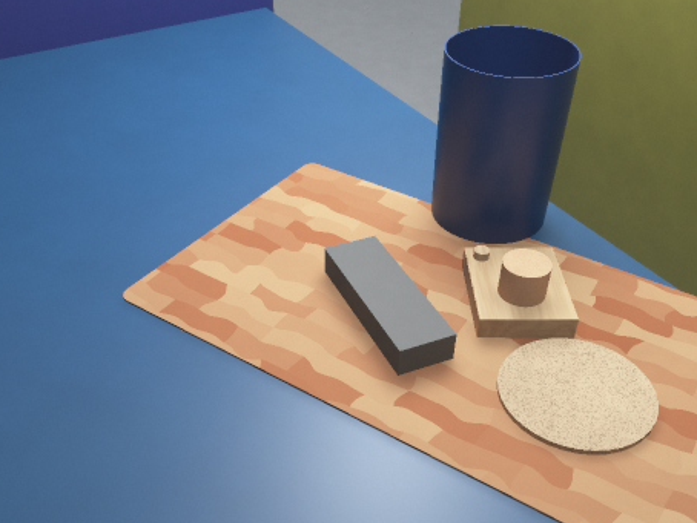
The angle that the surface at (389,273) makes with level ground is 0°.
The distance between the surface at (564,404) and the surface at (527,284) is 9.1 centimetres.
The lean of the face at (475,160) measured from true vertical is 1°.
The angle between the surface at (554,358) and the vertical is 90°.
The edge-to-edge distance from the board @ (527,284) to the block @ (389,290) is 2.7 centimetres.
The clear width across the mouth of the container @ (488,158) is 10.1 centimetres.
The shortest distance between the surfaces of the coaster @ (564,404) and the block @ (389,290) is 3.3 centimetres.
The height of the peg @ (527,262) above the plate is 2.7 centimetres.
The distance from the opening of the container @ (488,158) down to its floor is 13.9 centimetres.
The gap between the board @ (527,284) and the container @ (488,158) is 2.9 centimetres.
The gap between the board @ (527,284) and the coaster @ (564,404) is 0.5 centimetres.
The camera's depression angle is 36°.
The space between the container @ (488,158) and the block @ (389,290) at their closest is 7.5 centimetres.
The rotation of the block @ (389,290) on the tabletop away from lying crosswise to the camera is 66°.
